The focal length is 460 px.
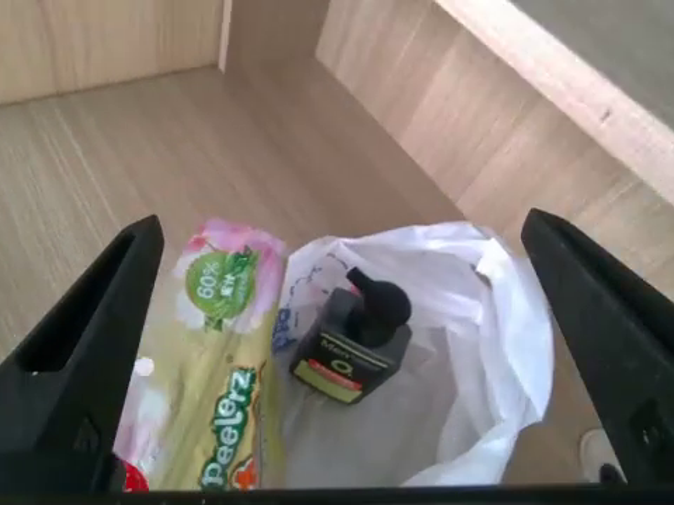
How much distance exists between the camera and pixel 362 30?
50.4 cm

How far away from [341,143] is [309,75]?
11.2cm

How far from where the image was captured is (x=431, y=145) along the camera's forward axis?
490mm

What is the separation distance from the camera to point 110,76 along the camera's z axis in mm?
460

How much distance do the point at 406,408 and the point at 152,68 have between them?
0.432 meters

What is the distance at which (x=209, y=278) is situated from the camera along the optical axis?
213 millimetres

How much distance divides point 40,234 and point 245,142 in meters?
0.207

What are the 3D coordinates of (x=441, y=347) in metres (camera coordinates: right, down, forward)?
(0.089, 0.082, 0.401)

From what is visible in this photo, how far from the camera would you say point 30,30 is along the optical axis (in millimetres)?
384

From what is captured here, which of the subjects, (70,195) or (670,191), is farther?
(70,195)

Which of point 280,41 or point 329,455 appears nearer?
point 329,455

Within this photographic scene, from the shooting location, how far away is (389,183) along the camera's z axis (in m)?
0.481

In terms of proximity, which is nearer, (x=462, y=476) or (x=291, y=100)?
(x=462, y=476)

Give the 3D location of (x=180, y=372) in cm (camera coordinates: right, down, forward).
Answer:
(-6.7, 5.1, 18.9)

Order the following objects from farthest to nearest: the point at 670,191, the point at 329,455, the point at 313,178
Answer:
the point at 313,178, the point at 329,455, the point at 670,191

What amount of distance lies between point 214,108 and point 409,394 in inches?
13.45

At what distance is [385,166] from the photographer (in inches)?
19.41

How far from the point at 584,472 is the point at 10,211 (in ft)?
1.739

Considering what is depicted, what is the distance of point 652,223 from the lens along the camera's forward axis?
0.354 m

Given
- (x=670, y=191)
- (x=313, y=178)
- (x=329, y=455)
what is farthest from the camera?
(x=313, y=178)

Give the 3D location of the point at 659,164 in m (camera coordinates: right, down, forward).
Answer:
(0.160, -0.044, 0.238)

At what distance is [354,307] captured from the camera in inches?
12.12

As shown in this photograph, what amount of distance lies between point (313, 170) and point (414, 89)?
137 millimetres
